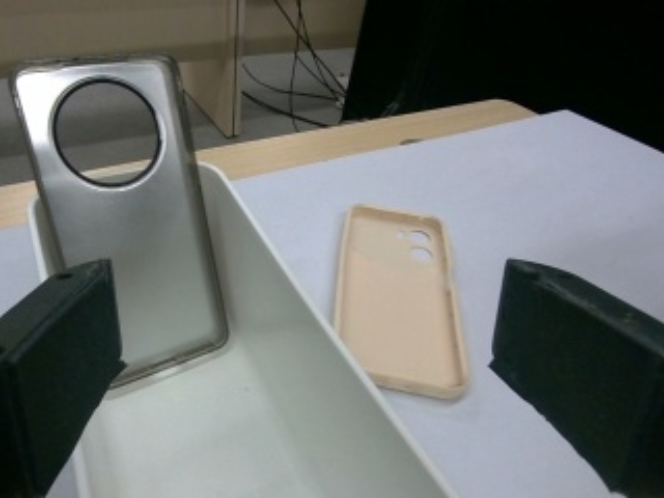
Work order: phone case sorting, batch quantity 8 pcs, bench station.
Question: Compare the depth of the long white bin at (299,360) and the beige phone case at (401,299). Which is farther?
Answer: the beige phone case

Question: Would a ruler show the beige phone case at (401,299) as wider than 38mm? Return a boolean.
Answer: true

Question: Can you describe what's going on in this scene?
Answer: A grey, see-through phone case with a big round camera opening leans inside a white bin, and a beige phone case lies on the white surface beside it. Two dark gripper fingers reach in from the left and right edges. Some black cables are visible in the background.

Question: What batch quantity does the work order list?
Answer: The work order lists a batch quantity of 8 pcs.

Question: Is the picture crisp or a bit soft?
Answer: A bit soft and grainy

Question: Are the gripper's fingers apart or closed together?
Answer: Apart; the gripper is open

